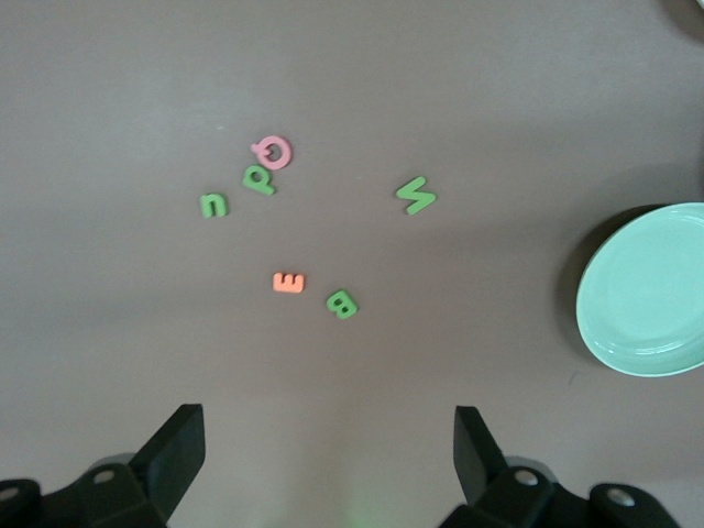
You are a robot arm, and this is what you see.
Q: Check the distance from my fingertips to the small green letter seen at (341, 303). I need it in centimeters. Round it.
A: 32
